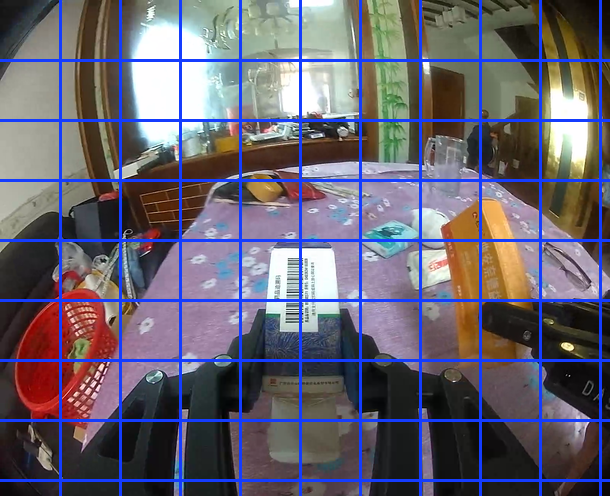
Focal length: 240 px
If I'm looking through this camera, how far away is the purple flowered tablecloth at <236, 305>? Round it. 26 centimetres.
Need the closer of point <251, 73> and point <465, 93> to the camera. Point <251, 73>.
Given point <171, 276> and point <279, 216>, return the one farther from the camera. Point <279, 216>.
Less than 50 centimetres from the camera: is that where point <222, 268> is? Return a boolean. True
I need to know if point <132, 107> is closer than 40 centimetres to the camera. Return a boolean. False
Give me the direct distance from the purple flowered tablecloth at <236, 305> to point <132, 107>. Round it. 137 centimetres.
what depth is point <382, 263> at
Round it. 30 centimetres.
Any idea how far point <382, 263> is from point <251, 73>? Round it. 101 centimetres.
